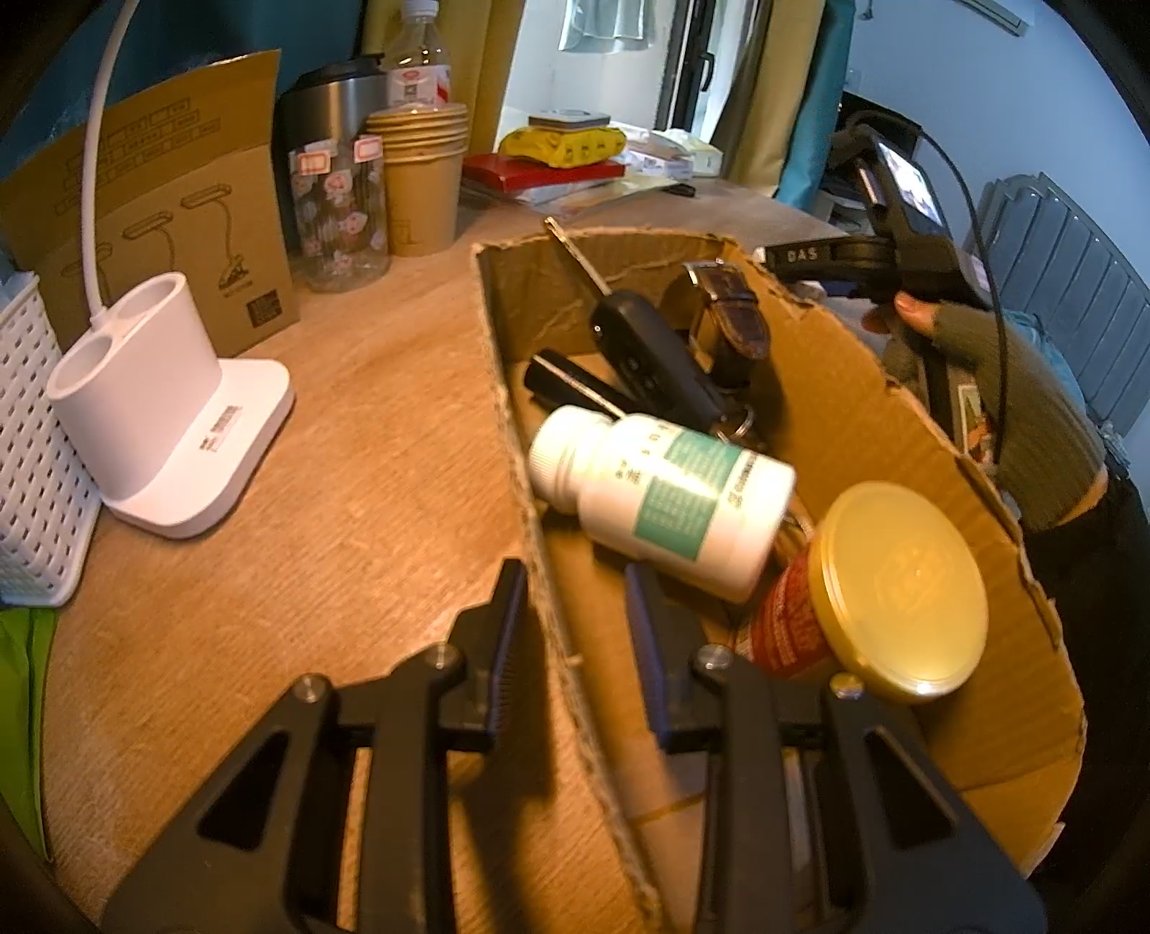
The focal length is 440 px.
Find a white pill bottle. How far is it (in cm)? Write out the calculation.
Pixel: (665, 494)
Endpoints: (628, 555), (679, 426)
Size in pixels = √((679 - 628)² + (555 - 426)²) = 139 px
Real size ≈ 4.0 cm
Distance from the camera = focal length × real size / size in pixels = 440 × 4.0 / 139 = 12.7 cm
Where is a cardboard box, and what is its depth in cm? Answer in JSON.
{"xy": [796, 394], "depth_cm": 16.2}
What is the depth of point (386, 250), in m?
0.264
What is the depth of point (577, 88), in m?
1.797
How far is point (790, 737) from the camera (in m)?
0.062
